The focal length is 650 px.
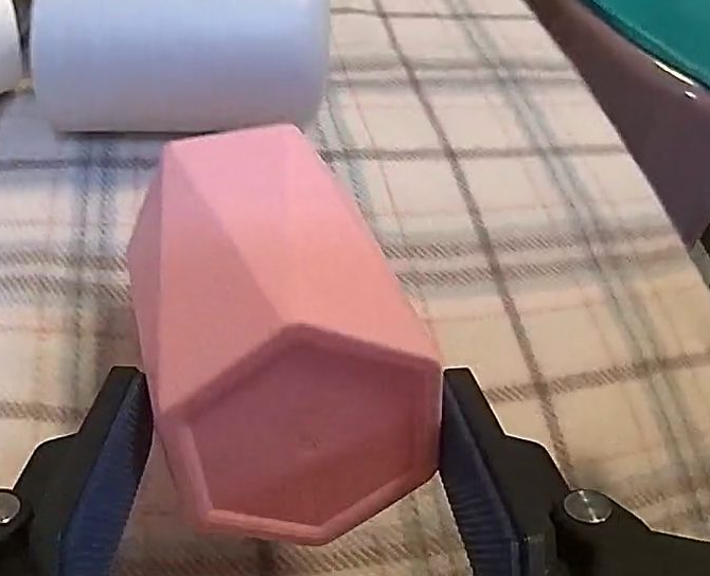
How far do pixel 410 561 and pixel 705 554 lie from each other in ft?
0.345

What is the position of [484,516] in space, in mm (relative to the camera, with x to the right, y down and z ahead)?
(19, 32, 88)

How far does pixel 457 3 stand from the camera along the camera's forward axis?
331mm

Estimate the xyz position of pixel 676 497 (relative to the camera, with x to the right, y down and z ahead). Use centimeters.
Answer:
(10.5, 6.9, 18.6)

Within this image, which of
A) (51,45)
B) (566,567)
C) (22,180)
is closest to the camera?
(566,567)

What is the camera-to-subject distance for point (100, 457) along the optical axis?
0.087 m

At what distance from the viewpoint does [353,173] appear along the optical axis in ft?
0.806

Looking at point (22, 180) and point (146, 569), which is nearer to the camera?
point (146, 569)

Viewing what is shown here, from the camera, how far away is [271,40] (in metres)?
0.206

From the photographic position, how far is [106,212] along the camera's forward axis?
0.716 ft

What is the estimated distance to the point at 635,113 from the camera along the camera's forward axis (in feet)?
1.462

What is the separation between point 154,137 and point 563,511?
8.37 inches

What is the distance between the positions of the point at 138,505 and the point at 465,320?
0.118 metres

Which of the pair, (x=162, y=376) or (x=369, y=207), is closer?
(x=162, y=376)

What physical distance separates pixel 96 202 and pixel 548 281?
0.165 metres

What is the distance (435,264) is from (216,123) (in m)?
0.094

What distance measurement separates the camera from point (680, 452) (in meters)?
0.195

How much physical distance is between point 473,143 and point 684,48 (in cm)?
29.3

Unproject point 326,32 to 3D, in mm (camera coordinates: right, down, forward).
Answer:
(-9, -88, 214)

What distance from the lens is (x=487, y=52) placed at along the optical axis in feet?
1.007

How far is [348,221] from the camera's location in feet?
0.432

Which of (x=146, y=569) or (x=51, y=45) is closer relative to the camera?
(x=146, y=569)

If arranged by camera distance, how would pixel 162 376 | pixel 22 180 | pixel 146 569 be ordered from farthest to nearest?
1. pixel 22 180
2. pixel 146 569
3. pixel 162 376
